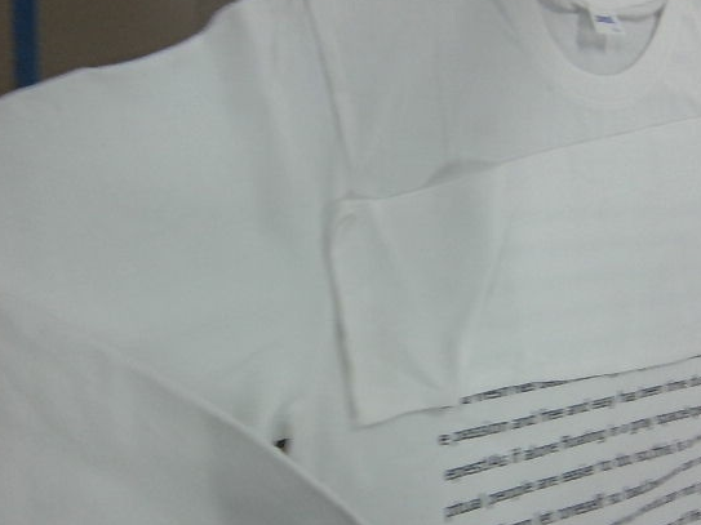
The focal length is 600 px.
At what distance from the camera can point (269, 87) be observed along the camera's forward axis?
0.32 metres

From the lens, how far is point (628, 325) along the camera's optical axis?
442 millimetres

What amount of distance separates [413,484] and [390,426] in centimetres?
3.7

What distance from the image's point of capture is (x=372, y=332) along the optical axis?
34.1cm

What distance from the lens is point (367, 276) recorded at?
13.56 inches

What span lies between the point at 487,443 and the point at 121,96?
0.930 ft

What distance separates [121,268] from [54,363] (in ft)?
0.17

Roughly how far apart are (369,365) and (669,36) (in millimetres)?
377

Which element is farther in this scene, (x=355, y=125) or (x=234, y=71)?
(x=355, y=125)

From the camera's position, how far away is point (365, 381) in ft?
1.10

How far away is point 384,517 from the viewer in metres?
0.33

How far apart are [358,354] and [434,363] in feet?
0.17

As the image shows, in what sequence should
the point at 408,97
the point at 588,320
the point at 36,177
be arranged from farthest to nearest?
1. the point at 588,320
2. the point at 408,97
3. the point at 36,177

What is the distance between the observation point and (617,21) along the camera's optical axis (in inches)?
18.21

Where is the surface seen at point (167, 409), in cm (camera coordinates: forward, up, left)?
(27.1, -6.7, 8.4)

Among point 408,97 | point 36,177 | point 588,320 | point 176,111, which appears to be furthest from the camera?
point 588,320

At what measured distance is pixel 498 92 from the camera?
40.2cm

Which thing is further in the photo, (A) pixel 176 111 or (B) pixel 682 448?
(B) pixel 682 448

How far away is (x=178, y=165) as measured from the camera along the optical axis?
29.8cm

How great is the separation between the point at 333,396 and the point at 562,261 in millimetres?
195

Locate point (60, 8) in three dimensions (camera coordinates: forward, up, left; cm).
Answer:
(27.8, 11.8, 13.4)

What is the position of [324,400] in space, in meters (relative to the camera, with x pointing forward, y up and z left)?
(0.326, -0.076, 0.014)
